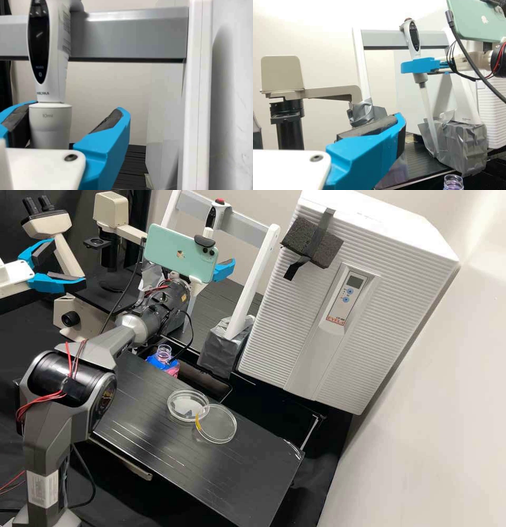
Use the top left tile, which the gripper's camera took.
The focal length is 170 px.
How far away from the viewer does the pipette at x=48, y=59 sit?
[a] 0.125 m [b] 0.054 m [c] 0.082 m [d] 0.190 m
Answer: [a]
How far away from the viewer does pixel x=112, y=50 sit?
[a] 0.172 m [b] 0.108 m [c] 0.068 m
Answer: [a]
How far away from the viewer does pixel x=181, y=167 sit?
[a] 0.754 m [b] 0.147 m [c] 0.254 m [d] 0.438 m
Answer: [b]
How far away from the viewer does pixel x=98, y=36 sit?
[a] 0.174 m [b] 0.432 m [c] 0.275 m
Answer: [a]
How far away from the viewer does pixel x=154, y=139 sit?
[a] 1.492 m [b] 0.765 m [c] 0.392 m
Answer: [c]
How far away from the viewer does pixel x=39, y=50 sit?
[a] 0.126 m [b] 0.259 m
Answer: [a]
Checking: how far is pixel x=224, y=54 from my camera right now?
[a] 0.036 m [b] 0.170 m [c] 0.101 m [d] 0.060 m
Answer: [b]
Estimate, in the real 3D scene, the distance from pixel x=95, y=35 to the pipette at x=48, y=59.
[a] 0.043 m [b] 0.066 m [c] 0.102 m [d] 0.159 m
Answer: [b]
